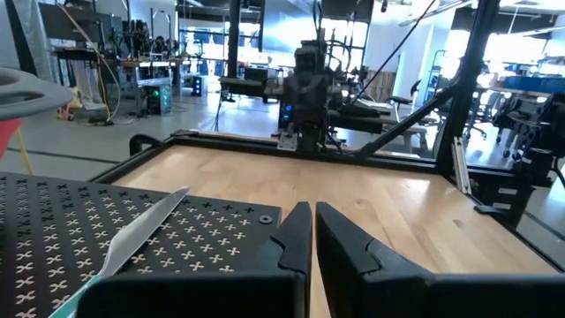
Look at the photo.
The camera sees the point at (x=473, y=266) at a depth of 395 mm.
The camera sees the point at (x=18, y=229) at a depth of 162 mm.
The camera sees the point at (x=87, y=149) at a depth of 3074 mm.
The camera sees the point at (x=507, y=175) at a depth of 736 mm.
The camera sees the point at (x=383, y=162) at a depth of 759 mm.
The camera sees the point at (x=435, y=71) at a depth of 4756 mm.
